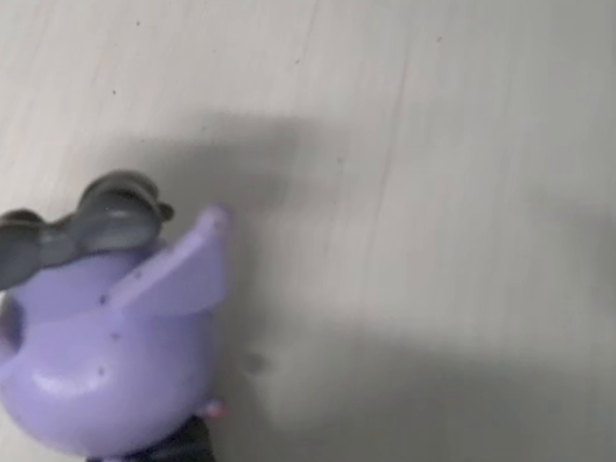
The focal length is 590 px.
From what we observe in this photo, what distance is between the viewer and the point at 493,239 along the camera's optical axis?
120mm

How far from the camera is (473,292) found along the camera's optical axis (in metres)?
0.117

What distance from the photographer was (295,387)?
0.110 metres

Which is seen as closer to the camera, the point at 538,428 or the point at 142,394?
the point at 142,394

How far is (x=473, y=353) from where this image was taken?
0.113 metres

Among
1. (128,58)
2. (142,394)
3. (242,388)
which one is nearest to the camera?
(142,394)

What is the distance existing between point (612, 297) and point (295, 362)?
5.4cm

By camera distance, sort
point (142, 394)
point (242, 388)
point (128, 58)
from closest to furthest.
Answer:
point (142, 394) → point (242, 388) → point (128, 58)

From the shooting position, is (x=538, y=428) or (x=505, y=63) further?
(x=505, y=63)

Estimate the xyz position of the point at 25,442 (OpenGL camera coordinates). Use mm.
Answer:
(-54, -38, -104)

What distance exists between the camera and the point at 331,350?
0.369ft

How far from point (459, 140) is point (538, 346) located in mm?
38

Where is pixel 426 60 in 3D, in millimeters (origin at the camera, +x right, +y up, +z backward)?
(22, 33, -133)

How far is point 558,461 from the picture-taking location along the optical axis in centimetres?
10.8

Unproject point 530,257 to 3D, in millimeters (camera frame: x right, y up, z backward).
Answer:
(37, -4, -119)

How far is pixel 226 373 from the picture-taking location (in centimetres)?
11.0

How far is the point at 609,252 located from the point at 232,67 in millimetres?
78

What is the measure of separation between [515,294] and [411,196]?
2.4 centimetres

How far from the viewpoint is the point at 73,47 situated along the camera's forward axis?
133 mm

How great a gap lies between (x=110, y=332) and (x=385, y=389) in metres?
0.052

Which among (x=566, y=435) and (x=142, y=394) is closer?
(x=142, y=394)

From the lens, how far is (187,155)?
12.4 cm

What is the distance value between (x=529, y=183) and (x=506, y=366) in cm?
3.2
